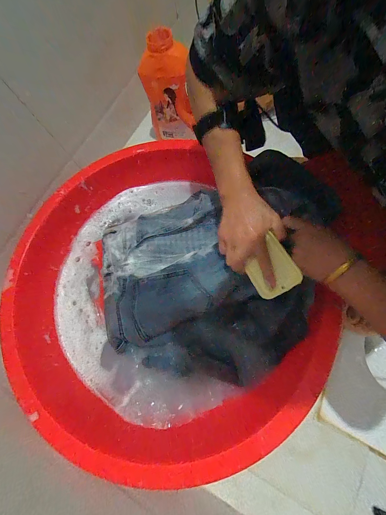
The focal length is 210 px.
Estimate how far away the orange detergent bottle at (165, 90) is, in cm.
57.5
